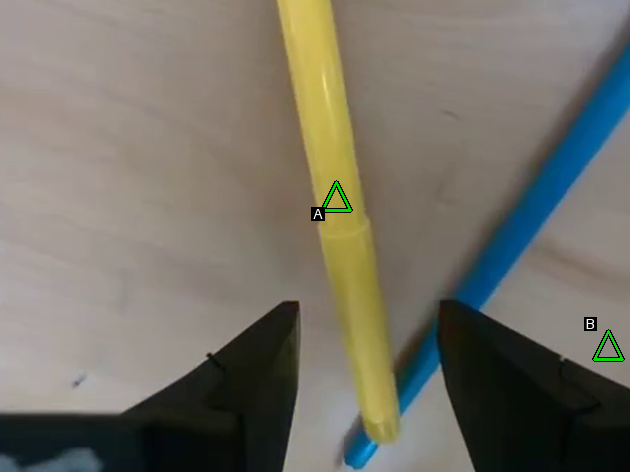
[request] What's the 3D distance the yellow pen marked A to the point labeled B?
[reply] The distance is about 10.2 centimeters.
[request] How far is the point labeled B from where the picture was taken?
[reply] It's roughly 13.7 centimeters from the lens.
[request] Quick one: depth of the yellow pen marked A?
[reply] Approximately 10.4 centimeters.
